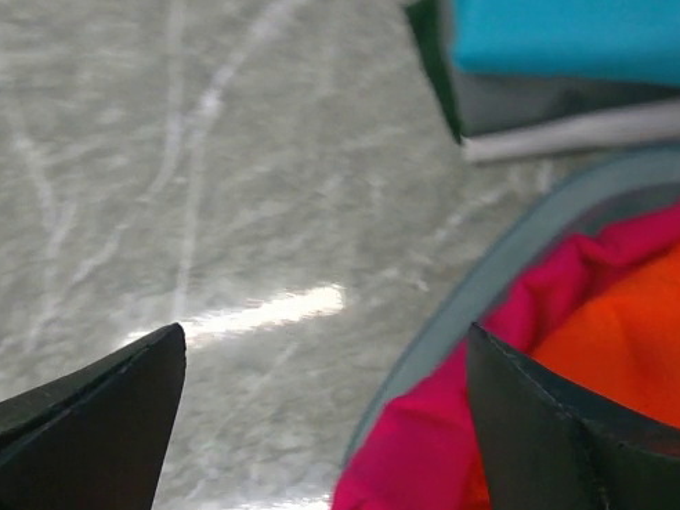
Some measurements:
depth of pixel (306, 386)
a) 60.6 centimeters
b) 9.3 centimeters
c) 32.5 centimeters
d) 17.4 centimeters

c) 32.5 centimeters

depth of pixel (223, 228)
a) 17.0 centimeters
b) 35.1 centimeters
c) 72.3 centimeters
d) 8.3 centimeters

b) 35.1 centimeters

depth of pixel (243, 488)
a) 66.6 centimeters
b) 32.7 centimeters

b) 32.7 centimeters

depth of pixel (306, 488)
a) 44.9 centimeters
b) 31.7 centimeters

b) 31.7 centimeters

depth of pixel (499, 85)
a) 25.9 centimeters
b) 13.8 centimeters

a) 25.9 centimeters

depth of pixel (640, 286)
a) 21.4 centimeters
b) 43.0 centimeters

a) 21.4 centimeters

